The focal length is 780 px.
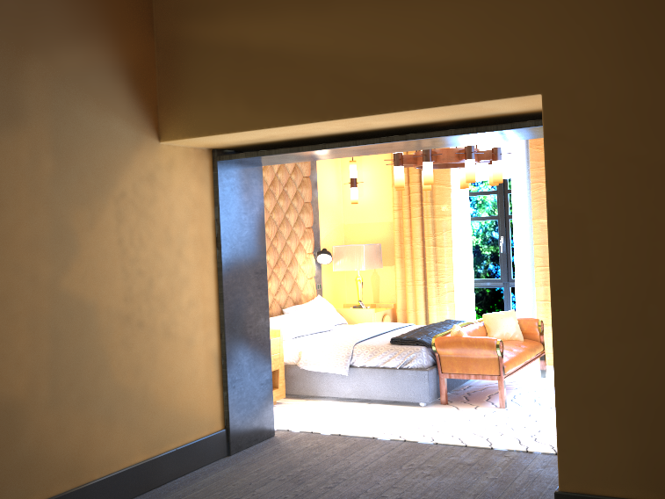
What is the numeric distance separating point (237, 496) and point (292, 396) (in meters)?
2.86

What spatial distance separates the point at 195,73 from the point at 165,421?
224 centimetres

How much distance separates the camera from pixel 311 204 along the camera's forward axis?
9.10 m

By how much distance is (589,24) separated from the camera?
378 centimetres

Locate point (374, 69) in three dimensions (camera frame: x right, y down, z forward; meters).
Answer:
(0.24, -1.00, 4.34)

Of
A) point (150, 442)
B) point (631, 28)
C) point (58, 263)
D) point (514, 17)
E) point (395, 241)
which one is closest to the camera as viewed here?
point (631, 28)

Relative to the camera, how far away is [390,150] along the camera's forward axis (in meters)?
5.37

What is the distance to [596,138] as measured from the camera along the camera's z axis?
3.78m

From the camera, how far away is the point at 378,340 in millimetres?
7297

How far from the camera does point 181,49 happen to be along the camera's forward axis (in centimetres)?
498

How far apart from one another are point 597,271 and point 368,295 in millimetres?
6030

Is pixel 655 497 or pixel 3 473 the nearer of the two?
pixel 655 497

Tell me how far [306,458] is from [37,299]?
2.22m

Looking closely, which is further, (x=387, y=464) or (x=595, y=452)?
(x=387, y=464)

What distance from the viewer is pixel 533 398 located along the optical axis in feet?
22.8

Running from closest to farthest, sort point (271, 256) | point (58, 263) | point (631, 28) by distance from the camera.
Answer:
point (631, 28) < point (58, 263) < point (271, 256)

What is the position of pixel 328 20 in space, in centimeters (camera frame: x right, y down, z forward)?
(-2, -131, 446)

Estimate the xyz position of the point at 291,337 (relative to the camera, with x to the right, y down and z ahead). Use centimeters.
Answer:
(-40, 87, 766)

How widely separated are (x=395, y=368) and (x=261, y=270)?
66.7 inches

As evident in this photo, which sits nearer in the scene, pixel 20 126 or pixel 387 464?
pixel 20 126

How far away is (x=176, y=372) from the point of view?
5.16 meters

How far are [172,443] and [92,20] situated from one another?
8.82 ft

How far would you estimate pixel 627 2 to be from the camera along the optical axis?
3693mm
